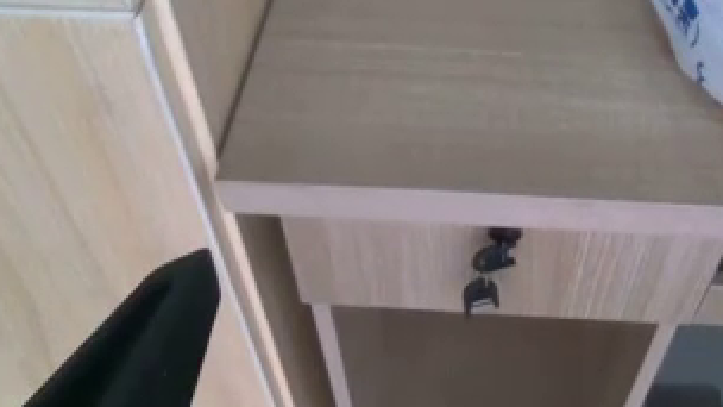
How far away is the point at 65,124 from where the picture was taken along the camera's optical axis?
0.45 m

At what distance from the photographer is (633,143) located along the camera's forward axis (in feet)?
1.52

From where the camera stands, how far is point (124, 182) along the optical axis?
475 mm

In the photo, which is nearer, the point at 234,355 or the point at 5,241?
the point at 5,241

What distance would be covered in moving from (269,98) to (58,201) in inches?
5.54

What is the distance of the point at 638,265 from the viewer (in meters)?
0.49

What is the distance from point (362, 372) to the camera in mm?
779

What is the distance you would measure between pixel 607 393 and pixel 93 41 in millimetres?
584

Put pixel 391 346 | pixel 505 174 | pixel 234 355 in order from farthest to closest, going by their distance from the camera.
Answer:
1. pixel 391 346
2. pixel 234 355
3. pixel 505 174

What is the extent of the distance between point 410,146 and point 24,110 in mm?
208

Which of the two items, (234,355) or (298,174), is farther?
(234,355)

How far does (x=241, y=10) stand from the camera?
20.27 inches

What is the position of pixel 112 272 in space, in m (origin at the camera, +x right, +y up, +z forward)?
(-0.165, -0.048, 0.541)

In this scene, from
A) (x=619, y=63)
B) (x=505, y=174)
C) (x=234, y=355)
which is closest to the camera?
(x=505, y=174)

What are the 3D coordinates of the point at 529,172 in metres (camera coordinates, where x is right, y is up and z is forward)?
(0.097, 0.017, 0.454)

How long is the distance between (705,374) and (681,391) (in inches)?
2.10

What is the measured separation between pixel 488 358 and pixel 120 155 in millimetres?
642

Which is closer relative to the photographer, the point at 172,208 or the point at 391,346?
the point at 172,208

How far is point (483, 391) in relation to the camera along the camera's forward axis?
37.50 inches

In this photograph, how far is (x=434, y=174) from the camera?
1.498 feet

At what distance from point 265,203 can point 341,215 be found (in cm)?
4.5

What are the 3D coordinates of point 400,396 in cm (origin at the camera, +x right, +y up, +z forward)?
(4.8, -24.1, 95.7)

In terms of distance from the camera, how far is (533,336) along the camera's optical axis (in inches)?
39.24
